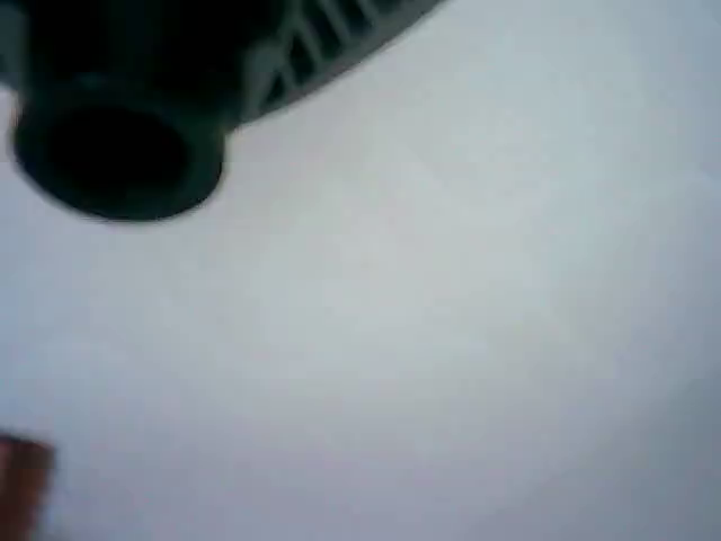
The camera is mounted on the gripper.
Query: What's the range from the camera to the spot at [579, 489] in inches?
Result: 8.2 inches
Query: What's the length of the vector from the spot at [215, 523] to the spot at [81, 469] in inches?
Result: 2.5 inches
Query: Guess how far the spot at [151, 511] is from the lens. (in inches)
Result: 8.1 inches
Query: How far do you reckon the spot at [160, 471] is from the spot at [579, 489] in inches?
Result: 6.8 inches
